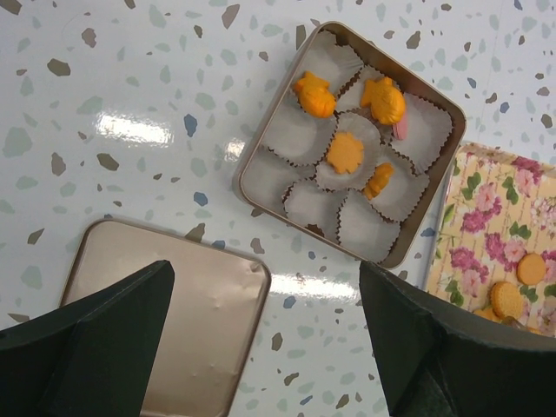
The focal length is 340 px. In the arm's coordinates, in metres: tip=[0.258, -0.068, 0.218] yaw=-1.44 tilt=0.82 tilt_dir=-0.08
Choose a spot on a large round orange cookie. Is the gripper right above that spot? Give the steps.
Large round orange cookie: pixel (532, 267)
Spot straight below the gripper: (228, 226)
Error right in the image ≈ 0.389 m
Error up in the image ≈ -0.060 m
Image right, in the arm's axes = (cos(yaw), sin(yaw)) = (cos(-1.44), sin(-1.44)) = (0.130, -0.991)
Image up, in the arm's axes = (-sin(yaw), cos(yaw)) = (0.991, 0.130)
Move = error right * image right + error up * image up = 0.389 * (0.130, -0.991) + (-0.060) * (0.991, 0.130) = (-0.009, -0.393) m
New position = tip + move = (0.258, -0.068) + (-0.009, -0.393) = (0.249, -0.461) m
Length of the move = sqrt((-0.009)^2 + (-0.393)^2) = 0.393 m
Lined up (within 0.02 m)? 0.393 >= 0.02, so no
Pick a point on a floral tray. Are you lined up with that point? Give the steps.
Floral tray: pixel (499, 217)
Spot straight below the gripper: (228, 226)
Error right in the image ≈ 0.340 m
Error up in the image ≈ 0.005 m
Image right, in the arm's axes = (cos(yaw), sin(yaw)) = (cos(-1.44), sin(-1.44)) = (0.130, -0.991)
Image up, in the arm's axes = (-sin(yaw), cos(yaw)) = (0.991, 0.130)
Move = error right * image right + error up * image up = 0.340 * (0.130, -0.991) + 0.005 * (0.991, 0.130) = (0.049, -0.336) m
New position = tip + move = (0.258, -0.068) + (0.049, -0.336) = (0.307, -0.404) m
Length of the move = sqrt(0.049^2 + (-0.336)^2) = 0.340 m
Lined up (within 0.02 m)? 0.340 >= 0.02, so no
